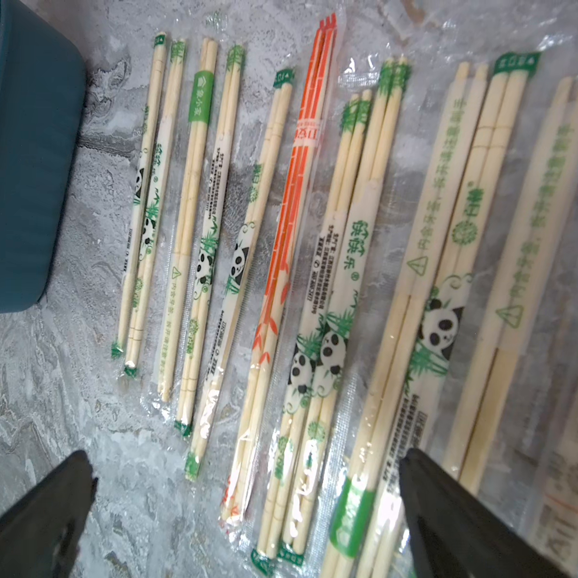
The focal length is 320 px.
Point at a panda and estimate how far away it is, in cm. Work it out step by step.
Pixel: (304, 366)
Edges: (294, 412), (305, 355)
Size in pixels = √((305 − 294)² + (412 − 355)²) = 58 px
Physical size ≈ 2.5 cm
Depth = focal length × physical size / size in pixels = 320 × 2.5 / 58 = 13.8 cm
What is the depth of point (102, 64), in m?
0.26
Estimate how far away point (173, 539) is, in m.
0.19
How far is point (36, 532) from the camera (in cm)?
6.5
